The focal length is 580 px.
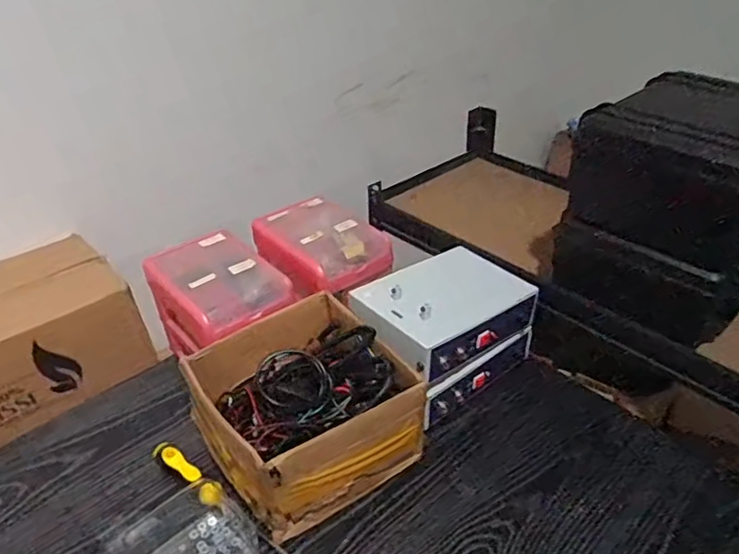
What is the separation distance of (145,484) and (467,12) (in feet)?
2.667

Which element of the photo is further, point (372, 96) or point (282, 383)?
point (372, 96)

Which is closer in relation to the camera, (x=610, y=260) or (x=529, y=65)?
(x=610, y=260)

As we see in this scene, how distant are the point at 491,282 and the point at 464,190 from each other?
1.051 feet

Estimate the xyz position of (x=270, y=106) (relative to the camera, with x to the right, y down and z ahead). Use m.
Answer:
(-0.205, -0.351, 1.257)

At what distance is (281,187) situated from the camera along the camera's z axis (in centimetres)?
134.6

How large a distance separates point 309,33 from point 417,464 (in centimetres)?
83.9

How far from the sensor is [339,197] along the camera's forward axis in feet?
4.379

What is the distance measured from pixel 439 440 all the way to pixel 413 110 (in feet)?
2.215

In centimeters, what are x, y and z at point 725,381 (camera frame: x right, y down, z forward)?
(42.6, 12.6, 67.5)

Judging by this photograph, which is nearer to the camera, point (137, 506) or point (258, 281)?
point (137, 506)

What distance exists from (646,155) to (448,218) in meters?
0.443

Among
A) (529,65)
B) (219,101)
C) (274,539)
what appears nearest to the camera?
(274,539)

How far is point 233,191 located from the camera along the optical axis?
1.353 m

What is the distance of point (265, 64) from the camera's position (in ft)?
3.946

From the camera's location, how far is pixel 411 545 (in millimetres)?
602

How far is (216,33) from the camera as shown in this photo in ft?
3.835

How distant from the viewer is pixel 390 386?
2.049 ft

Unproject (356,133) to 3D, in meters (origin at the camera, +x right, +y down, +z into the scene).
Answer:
(-0.026, -0.294, 1.239)

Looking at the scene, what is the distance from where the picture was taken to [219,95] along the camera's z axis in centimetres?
124.9

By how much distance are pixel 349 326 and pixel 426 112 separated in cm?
57.1

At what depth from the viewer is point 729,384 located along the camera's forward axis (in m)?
0.673

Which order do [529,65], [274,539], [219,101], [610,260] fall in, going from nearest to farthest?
[274,539], [610,260], [529,65], [219,101]
